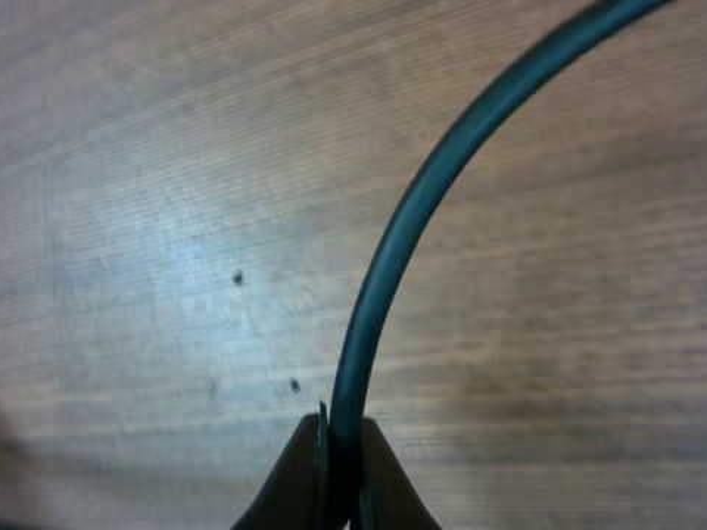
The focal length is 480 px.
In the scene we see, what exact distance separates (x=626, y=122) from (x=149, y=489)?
174mm

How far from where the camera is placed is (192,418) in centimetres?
14.8

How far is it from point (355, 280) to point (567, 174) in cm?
6.2

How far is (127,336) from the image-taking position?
159mm

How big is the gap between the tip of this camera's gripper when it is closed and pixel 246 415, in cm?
5.8

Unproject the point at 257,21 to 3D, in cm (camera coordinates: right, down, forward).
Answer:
(-3.2, -8.1, 15.7)

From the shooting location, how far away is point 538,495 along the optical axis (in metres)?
0.117

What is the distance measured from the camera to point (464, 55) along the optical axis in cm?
13.4

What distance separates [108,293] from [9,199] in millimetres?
65

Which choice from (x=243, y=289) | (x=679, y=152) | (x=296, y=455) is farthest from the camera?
(x=243, y=289)

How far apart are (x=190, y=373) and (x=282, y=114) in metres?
0.087

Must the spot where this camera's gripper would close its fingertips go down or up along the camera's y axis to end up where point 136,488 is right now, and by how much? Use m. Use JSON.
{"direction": "down", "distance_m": 0.038}

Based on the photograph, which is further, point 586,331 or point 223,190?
point 223,190

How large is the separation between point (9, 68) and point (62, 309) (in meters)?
0.107

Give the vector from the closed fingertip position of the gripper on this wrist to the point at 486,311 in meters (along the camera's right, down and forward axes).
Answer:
(0.037, -0.023, 0.030)

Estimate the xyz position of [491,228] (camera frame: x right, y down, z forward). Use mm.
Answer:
(36, -10, 127)

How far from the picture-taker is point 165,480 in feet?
0.489

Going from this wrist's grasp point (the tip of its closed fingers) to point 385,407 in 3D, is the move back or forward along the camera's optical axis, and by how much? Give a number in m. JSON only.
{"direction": "forward", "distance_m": 0.036}

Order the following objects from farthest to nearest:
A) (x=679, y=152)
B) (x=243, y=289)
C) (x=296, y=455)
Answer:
1. (x=243, y=289)
2. (x=679, y=152)
3. (x=296, y=455)

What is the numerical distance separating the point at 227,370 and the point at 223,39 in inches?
4.35

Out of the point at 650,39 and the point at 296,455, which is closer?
the point at 296,455

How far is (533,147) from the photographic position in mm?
126

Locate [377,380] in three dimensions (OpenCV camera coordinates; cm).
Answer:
(0.7, 3.2, 13.2)

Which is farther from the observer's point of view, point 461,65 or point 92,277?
point 92,277

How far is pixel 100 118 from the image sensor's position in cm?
17.3

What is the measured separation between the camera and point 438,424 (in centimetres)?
12.6

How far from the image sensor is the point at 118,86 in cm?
17.3
